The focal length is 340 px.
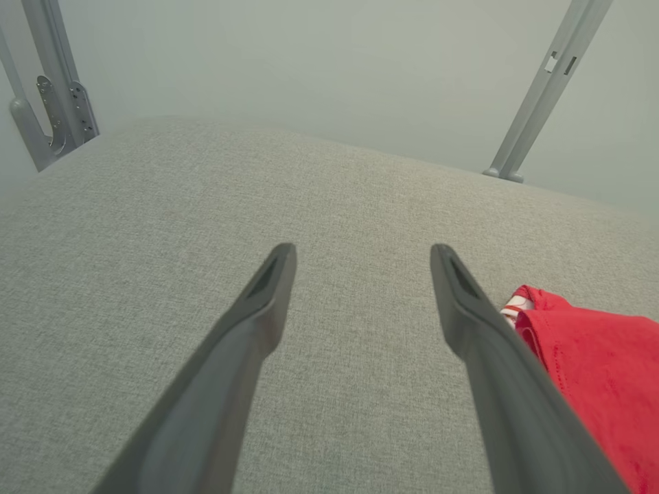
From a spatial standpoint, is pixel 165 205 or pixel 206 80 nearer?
pixel 165 205

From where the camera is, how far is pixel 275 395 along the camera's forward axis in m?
0.199

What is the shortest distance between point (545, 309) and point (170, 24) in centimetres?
74.2

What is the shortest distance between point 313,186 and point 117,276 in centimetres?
18.7

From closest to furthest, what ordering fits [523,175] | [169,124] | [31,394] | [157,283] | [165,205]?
[31,394] → [157,283] → [165,205] → [169,124] → [523,175]

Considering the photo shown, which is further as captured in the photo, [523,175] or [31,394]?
[523,175]

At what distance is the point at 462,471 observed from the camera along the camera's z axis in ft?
0.596

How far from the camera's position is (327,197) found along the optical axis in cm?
33.5

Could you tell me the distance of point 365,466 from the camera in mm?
181

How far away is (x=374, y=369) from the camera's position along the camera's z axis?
21.5 cm

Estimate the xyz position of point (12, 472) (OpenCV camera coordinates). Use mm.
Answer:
(-149, 106, 159)

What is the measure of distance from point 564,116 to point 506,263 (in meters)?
0.542

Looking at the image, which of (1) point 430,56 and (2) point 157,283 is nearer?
(2) point 157,283

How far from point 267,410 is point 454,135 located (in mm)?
678

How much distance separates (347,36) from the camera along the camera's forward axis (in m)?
0.595

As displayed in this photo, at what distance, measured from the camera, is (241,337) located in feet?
0.259

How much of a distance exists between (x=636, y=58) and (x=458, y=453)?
2.492 feet

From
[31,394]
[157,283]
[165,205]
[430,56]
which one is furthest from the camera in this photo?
[430,56]

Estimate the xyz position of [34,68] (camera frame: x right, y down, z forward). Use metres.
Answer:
(-0.562, -0.341, 0.637)

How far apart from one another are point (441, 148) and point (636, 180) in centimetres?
46.3

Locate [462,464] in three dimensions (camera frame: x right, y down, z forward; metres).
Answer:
(0.075, 0.122, 0.184)

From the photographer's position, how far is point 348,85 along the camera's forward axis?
0.655 m

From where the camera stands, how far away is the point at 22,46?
0.607 meters
